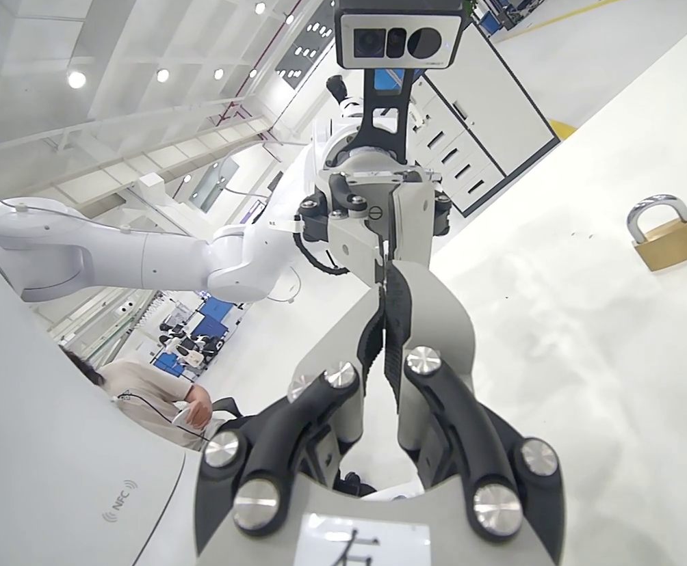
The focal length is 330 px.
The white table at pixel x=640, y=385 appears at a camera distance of 20 cm.
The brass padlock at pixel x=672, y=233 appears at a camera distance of 21 cm.
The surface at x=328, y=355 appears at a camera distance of 10 cm.
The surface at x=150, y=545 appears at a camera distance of 30 cm.
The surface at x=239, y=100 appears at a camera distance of 587 cm.
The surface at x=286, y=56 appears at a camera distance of 550 cm.
